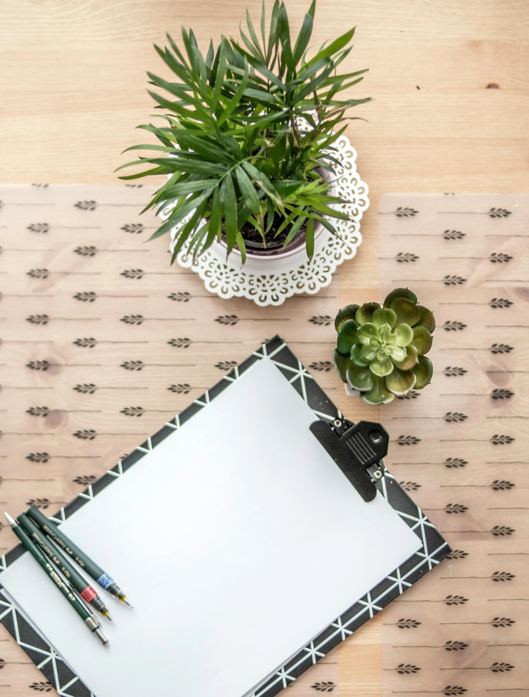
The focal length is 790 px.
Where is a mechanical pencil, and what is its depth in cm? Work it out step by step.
Pixel: (56, 579)
Opposite edges: (3, 512), (105, 643)
Size in the image = √((105 - 3)² + (643 - 512)²) = 166 px
Actual size ≈ 14.0 cm
Depth = focal length × actual size / size in the image = 790 × 14.0 / 166 = 66.6 cm
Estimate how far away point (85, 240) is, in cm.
70.2
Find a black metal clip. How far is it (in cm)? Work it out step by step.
Pixel: (355, 450)
Opposite edges: (334, 421), (376, 495)
Size in the image = √((376 - 334)² + (495 - 421)²) = 85 px
Actual size ≈ 7.2 cm
Depth = focal length × actual size / size in the image = 790 × 7.2 / 85 = 66.9 cm
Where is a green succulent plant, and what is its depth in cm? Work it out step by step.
Pixel: (385, 346)
Opposite edges: (363, 399), (409, 290)
Size in the image = √((409 - 363)² + (399 - 290)²) = 118 px
Actual size ≈ 9.4 cm
Depth = focal length × actual size / size in the image = 790 × 9.4 / 118 = 62.9 cm
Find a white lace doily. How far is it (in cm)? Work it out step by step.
Pixel: (296, 265)
Opposite edges: (210, 292), (367, 202)
Size in the image = √((367 - 210)² + (292 - 202)²) = 181 px
Actual size ≈ 15.8 cm
Depth = focal length × actual size / size in the image = 790 × 15.8 / 181 = 69.0 cm
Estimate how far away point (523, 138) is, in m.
0.701
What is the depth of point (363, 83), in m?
0.700
